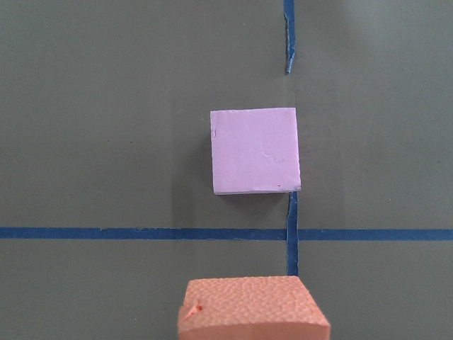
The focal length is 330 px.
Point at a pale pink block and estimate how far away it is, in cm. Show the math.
Pixel: (255, 149)
Endpoints: (212, 152), (298, 149)
Apparent span = √((298 - 212)² + (152 - 149)²) = 86 px
Actual span ≈ 6.2 cm
Depth = focal length × actual span / apparent span = 330 × 6.2 / 86 = 23.8 cm
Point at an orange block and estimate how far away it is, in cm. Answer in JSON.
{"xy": [254, 309], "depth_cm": 11.7}
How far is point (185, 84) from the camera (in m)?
0.300
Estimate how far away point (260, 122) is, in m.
0.237
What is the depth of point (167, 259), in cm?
28.3
